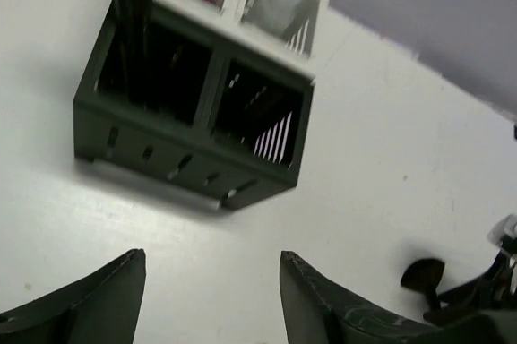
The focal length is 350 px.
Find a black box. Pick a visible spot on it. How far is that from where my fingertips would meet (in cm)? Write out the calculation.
Where the fingertips would meet: at (210, 258), depth ≈ 14.9 cm
Black box: at (197, 127), depth ≈ 27.8 cm
Ahead = object depth - fingertip depth = 27.8 - 14.9 = 12.9 cm
Right of the fingertips ≈ -1.5 cm
Down from the fingertips ≈ -8.8 cm
Straight-line distance = √(ahead² + right² + down²) = √(12.9² + (-1.5)² + (-8.8)²) = 15.7 cm
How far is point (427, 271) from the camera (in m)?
0.512
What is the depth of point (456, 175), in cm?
59.6
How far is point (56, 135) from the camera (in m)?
0.359
